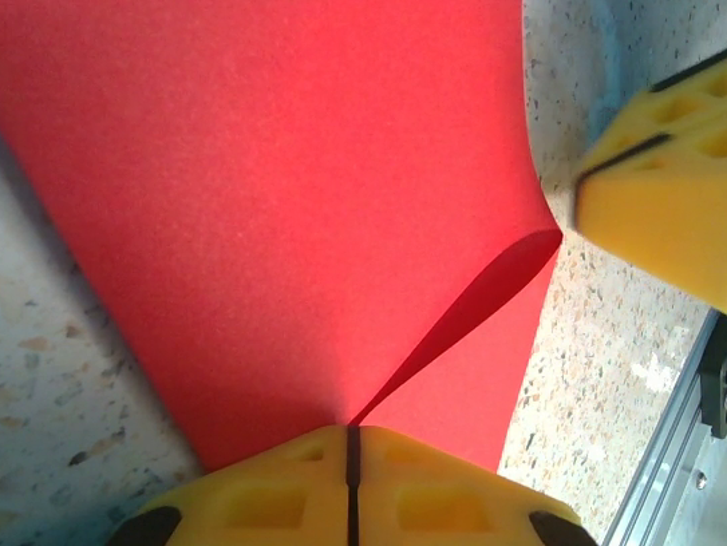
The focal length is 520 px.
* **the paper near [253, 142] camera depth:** 2.8in
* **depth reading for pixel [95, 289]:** 2.4in
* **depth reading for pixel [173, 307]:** 2.6in
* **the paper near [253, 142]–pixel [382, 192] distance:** 1.1in
